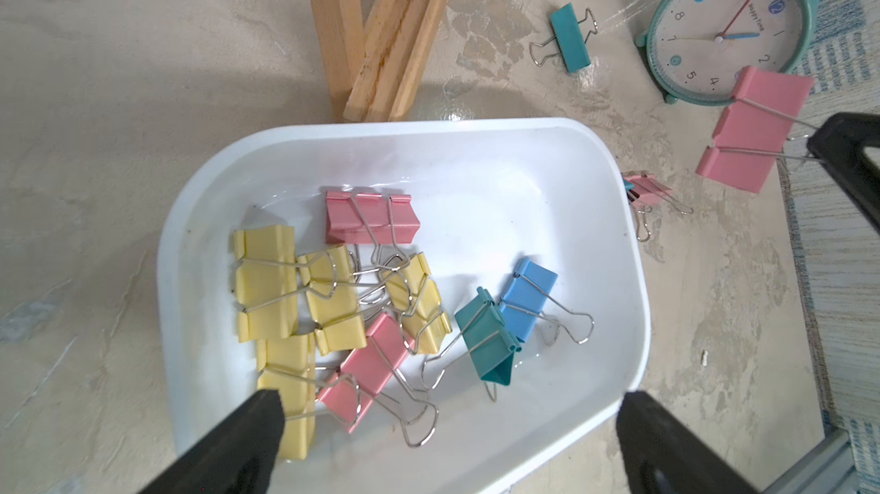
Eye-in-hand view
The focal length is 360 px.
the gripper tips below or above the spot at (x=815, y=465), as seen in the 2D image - above
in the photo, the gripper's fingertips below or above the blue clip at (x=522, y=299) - below
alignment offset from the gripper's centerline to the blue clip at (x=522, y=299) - 0.05m to the right, 0.08m down
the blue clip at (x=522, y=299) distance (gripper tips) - 0.16m
